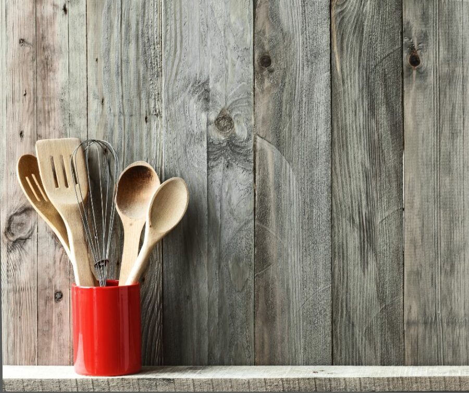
### What distance separates the surface at (276, 152) from the wooden spoon located at (134, 209) (feet)?
0.8

### Quick one: depth of the red ceramic utensil crock (feet)?
3.8

### Give the 3D distance separating the wire whisk located at (97, 199) and the slotted wooden spatula located at (67, 197). [feet]
0.2

### From this vantage point, how far off is the slotted wooden spatula located at (67, 197) (feet)?
4.0

### Give me the depth of the wire whisk. [feet]
4.1

### Say whether the wooden spoon located at (134, 209) is located less than 2 feet from the camera that shot this.
no

### How distant is the red ceramic utensil crock located at (107, 329) from the surface at (282, 240) (feet)?
1.0

